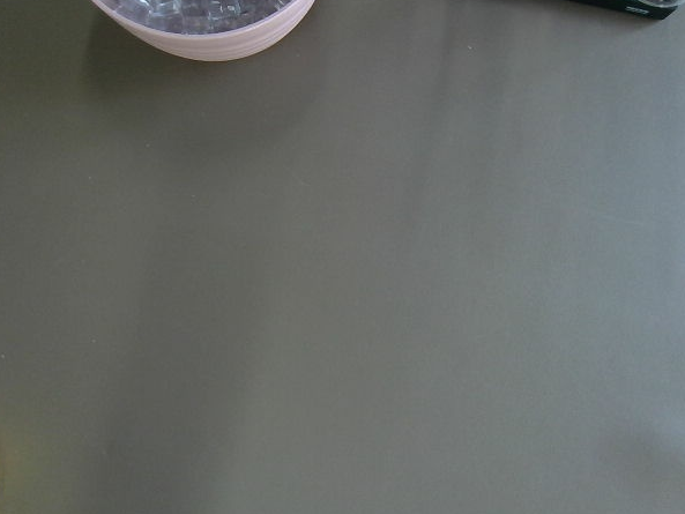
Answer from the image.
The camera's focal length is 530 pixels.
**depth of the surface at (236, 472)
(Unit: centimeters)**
The depth is 40.5 cm.

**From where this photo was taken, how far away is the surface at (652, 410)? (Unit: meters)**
0.421 m, roughly.

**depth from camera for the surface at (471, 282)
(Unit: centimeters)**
Maybe 43.1 cm.

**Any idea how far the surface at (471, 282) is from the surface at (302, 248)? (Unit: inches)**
I get 5.5 in.

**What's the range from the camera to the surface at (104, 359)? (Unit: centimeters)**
The surface at (104, 359) sits about 41.4 cm away.

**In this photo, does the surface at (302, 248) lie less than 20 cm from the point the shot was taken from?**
No

